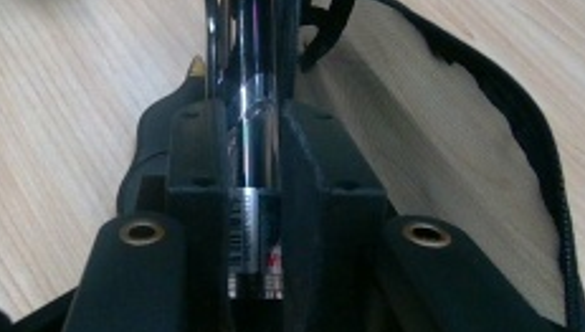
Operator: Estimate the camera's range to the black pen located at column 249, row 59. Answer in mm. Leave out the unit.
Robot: 125
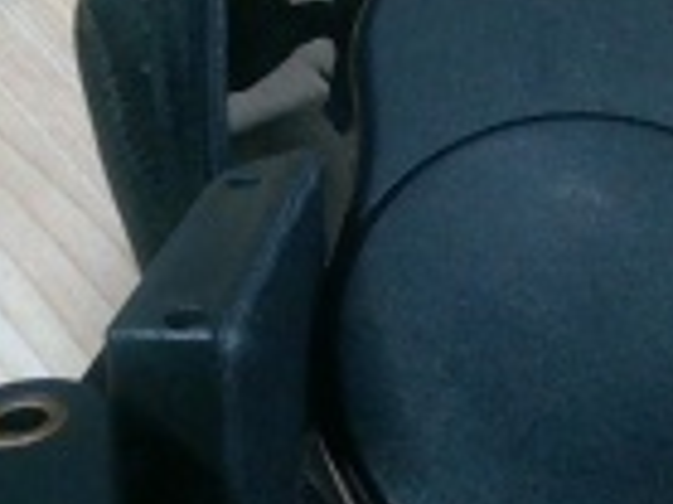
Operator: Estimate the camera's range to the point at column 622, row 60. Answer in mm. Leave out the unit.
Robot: 106
